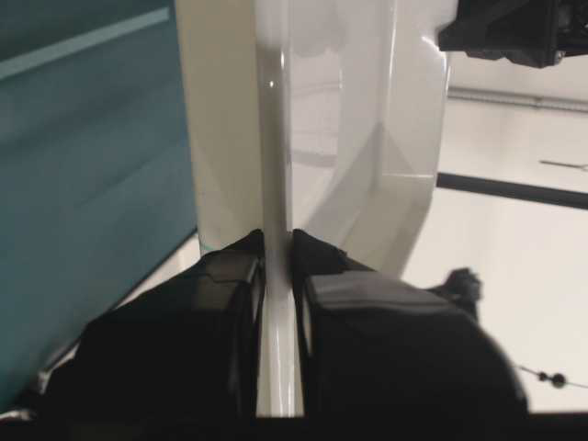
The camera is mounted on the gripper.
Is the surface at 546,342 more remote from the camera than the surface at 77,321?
Yes

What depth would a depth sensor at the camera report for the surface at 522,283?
About 139cm

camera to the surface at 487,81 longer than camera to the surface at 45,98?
Yes

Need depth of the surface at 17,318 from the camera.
About 51cm

